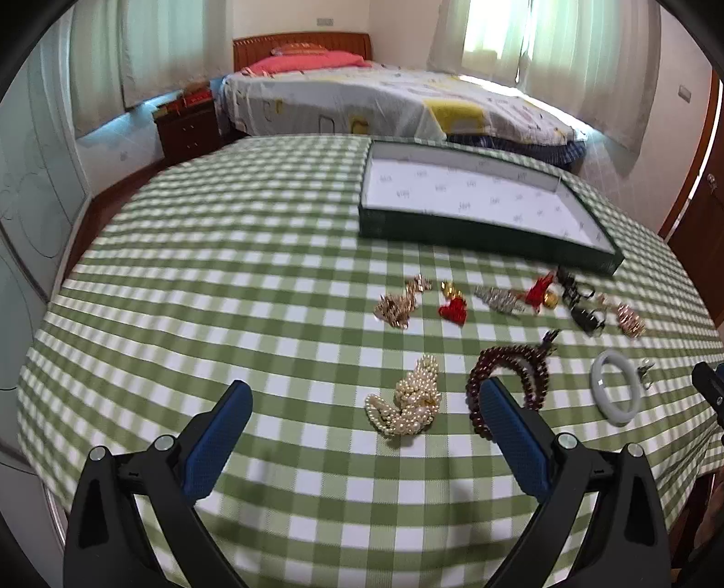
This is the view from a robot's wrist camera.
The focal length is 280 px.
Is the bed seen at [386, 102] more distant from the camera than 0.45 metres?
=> Yep
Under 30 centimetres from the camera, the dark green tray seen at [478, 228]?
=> Yep
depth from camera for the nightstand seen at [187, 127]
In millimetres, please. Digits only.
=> 1429
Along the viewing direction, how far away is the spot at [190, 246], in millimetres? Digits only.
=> 256
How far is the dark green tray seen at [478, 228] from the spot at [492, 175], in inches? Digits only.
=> 9
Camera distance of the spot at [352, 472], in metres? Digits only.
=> 0.13
